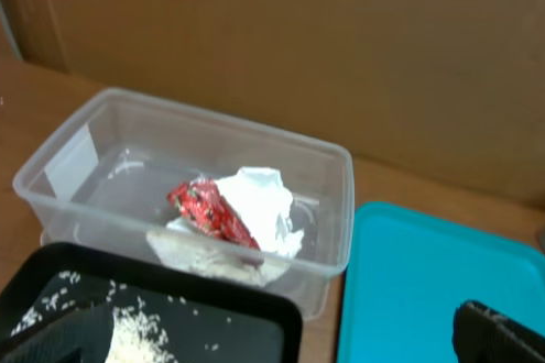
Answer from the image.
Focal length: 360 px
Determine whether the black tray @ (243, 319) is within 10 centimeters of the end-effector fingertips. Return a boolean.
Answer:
false
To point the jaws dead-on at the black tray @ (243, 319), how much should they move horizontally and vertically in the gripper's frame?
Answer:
left by 4.4 centimeters / down by 21.7 centimeters
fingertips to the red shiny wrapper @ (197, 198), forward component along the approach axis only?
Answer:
30.8 centimeters
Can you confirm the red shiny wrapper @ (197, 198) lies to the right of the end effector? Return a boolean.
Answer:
false
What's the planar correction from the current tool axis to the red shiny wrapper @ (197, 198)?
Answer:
left by 10.5 centimeters / down by 12.6 centimeters
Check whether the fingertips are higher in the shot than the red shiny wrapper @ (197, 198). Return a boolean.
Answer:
false
